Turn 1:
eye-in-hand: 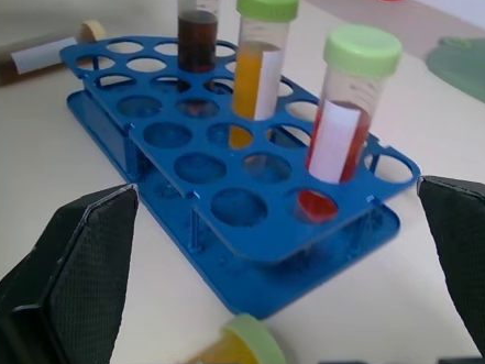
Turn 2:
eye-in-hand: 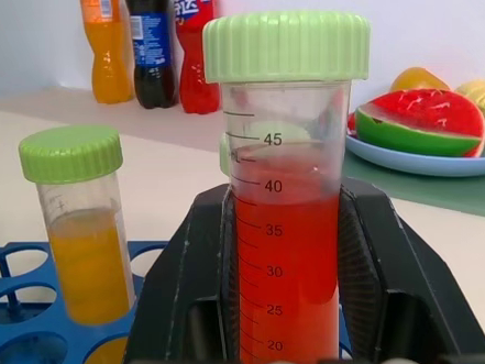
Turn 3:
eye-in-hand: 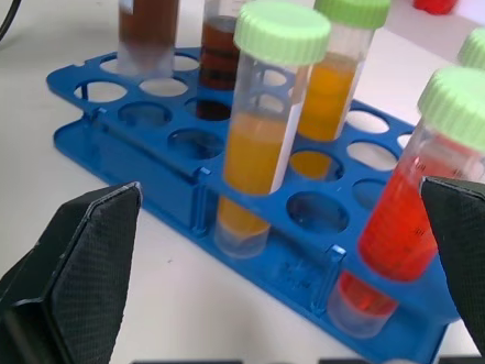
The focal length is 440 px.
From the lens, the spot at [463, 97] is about 4.9 inches away.
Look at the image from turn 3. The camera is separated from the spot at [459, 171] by 5.4 inches.
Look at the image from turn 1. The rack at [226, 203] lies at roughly 8.7 inches from the camera.
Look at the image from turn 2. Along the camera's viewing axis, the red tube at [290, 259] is 3.6 inches out.
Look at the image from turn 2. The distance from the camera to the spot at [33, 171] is 5.8 inches.
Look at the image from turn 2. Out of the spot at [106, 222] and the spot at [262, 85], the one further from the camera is the spot at [106, 222].
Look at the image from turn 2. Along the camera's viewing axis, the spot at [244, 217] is 3.7 inches out.
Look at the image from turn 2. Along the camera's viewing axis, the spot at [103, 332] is 6.4 inches out.
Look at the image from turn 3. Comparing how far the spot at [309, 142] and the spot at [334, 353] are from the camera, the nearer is the spot at [334, 353].
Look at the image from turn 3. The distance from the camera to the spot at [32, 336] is 2.4 inches.
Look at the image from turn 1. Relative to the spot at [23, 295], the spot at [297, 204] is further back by 6.5 inches.
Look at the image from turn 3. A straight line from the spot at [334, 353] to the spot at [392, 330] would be 1.2 inches long.
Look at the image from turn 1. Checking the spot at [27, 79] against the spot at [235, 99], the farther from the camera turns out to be the spot at [27, 79].
